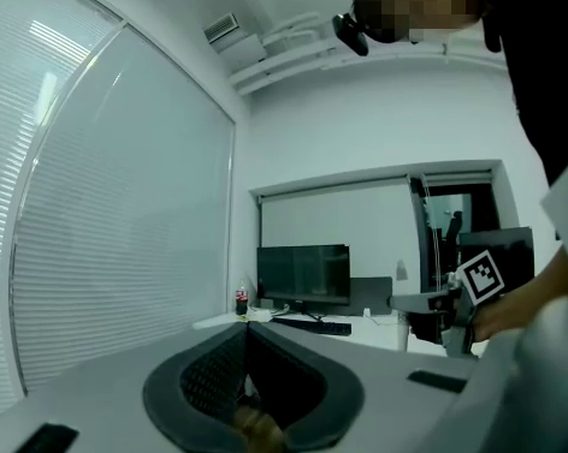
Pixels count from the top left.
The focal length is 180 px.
The range from the camera to point (403, 171) is 128 cm.
From the viewpoint of this photo, point (264, 210) is 165 cm away.
From the camera's viewpoint, the farther of point (223, 297) and point (237, 221) is point (237, 221).
